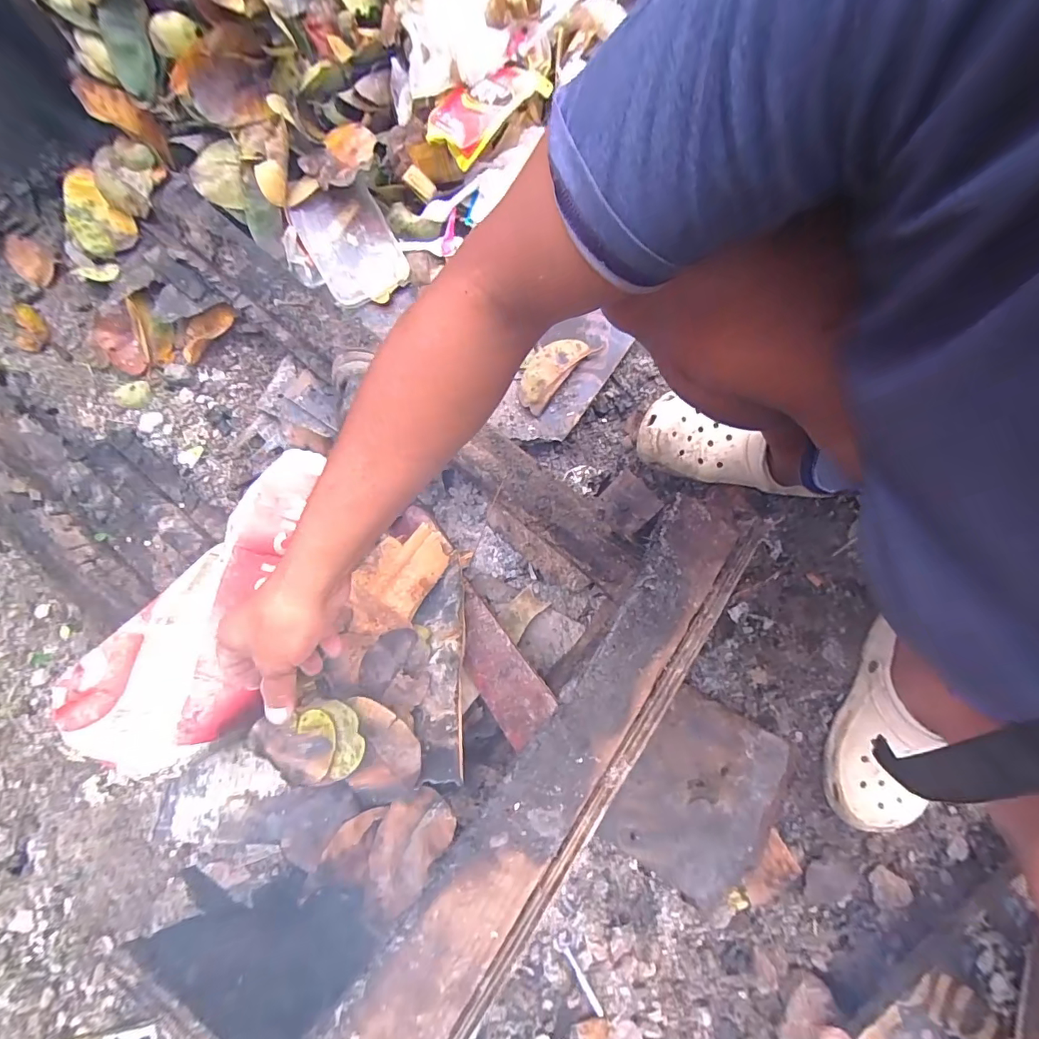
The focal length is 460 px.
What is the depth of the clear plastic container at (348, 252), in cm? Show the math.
Opposite edges: (318, 192), (385, 303)
Physical size ≈ 18.3 cm
Size in pixels = √((385 − 318)² + (303 − 192)²) = 130 px
Depth = focal length × physical size ÷ size in pixels = 460 × 18.3 ÷ 130 = 64.8 cm
